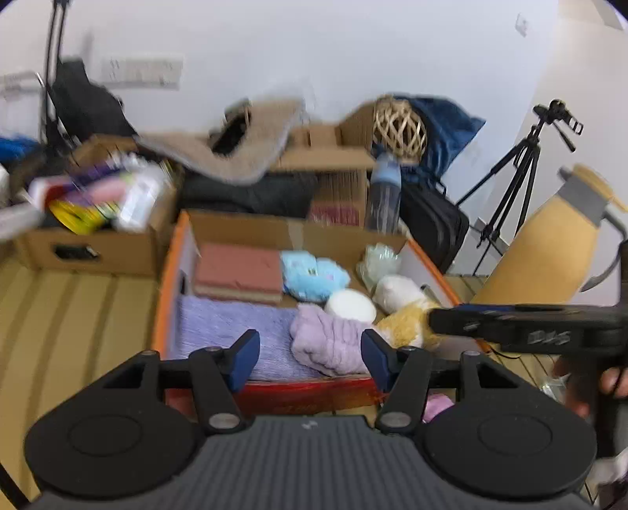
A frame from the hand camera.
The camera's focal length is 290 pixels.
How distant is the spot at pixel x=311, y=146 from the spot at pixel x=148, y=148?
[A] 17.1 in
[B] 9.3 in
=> A
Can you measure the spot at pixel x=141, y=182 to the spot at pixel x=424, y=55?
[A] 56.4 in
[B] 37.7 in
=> B
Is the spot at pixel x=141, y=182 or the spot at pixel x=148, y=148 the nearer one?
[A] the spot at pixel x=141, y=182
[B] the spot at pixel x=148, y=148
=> A
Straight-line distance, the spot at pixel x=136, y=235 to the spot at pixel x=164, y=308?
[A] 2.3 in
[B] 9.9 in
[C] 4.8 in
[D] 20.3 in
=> C
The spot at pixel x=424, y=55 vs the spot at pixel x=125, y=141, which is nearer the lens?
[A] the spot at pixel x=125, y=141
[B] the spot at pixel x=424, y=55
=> A
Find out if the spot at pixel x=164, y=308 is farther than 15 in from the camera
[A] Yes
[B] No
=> B
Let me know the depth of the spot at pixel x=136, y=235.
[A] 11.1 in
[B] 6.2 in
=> A
